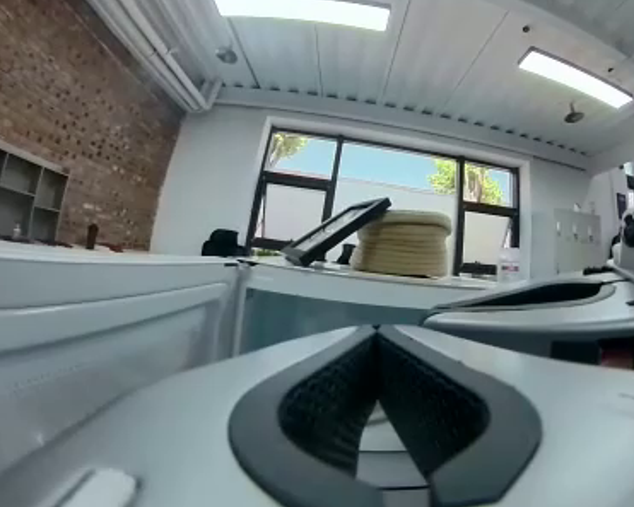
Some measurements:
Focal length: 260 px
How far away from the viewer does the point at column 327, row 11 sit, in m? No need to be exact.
1.19 m
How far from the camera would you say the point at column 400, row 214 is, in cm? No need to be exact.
33 cm
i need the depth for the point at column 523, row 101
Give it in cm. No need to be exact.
177 cm
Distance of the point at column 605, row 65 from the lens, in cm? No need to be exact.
91 cm
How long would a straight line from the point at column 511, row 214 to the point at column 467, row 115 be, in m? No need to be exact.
1.41 m
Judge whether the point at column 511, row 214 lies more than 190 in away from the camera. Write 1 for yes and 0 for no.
0
